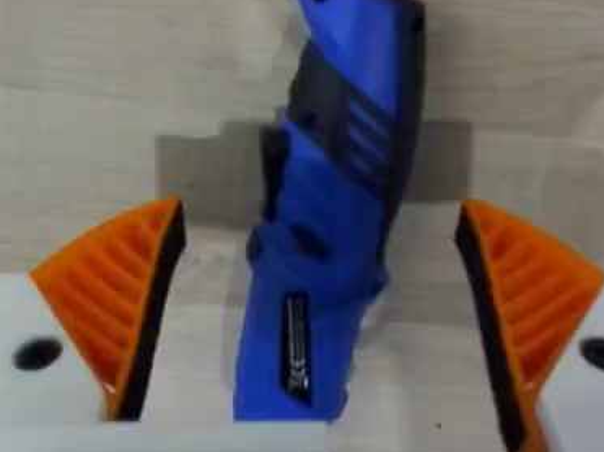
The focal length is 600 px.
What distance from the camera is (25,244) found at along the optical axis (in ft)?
0.92

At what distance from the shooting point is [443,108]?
0.821 ft

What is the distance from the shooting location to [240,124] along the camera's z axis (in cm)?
25.5

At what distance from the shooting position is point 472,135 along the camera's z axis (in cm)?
25.4

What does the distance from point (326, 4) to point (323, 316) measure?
11.6 cm

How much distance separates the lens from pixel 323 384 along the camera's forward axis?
24.5cm

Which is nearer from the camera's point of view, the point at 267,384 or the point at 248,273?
the point at 267,384

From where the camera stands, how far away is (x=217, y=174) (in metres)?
0.26

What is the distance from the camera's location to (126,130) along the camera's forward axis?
0.26 meters

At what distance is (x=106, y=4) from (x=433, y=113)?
0.14 metres

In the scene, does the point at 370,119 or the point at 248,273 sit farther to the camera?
the point at 248,273

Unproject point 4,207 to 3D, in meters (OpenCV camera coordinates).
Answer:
(-0.136, -0.009, 0.272)

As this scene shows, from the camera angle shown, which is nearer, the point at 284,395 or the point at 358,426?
the point at 284,395

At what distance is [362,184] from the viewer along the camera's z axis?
214mm

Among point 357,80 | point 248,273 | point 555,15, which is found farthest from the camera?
point 248,273

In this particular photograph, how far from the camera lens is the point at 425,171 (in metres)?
0.26

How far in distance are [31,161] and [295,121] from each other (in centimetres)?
12.8

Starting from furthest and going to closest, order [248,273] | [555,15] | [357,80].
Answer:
[248,273] → [555,15] → [357,80]

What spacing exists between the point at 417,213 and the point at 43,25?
178mm

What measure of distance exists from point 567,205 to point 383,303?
0.311 feet

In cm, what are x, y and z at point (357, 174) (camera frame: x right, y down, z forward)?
(2.0, -1.8, 21.2)

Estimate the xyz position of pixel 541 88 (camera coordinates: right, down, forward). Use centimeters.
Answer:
(10.0, -5.8, 24.6)

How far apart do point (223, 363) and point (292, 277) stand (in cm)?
9.7
